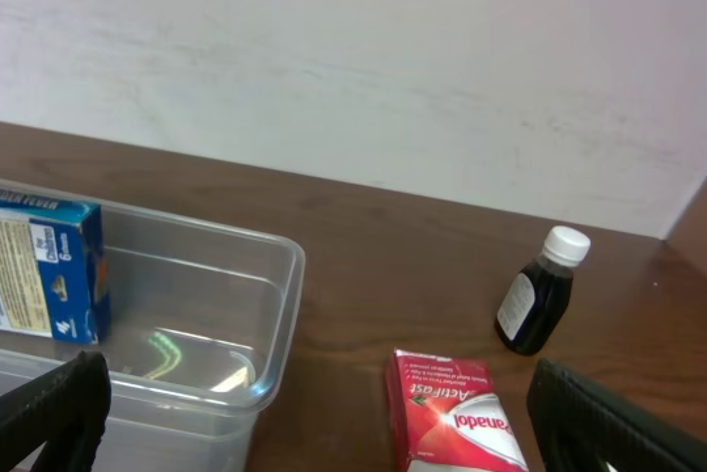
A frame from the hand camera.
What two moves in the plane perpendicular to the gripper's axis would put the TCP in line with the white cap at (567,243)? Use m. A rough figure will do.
0.19 m to the right, 0.07 m down
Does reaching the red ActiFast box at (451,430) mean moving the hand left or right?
right
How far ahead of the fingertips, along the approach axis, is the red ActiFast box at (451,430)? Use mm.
106 mm
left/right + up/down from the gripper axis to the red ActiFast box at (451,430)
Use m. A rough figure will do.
0.08 m to the right, 0.14 m down
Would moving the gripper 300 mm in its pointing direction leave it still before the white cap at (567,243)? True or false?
false
